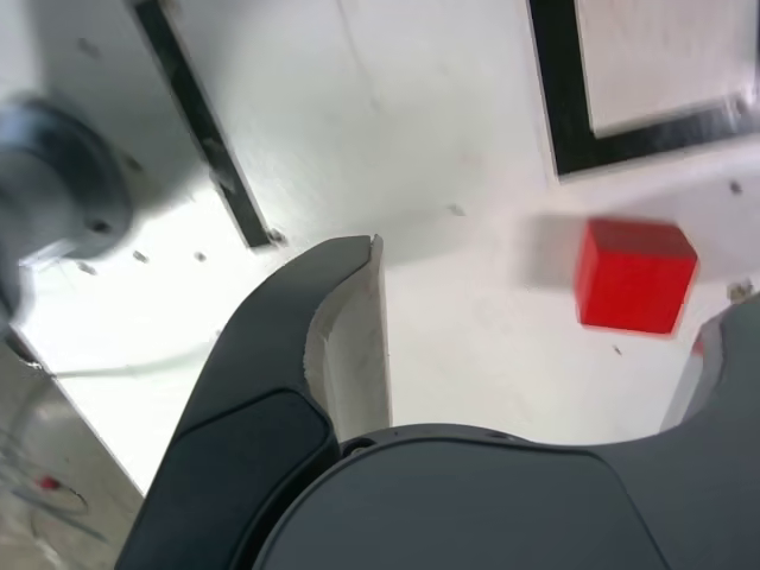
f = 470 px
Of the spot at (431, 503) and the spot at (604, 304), the spot at (431, 503) is higher.
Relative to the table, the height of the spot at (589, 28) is 0 mm.
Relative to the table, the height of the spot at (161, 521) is 209 mm.
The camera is 235 mm above the table.
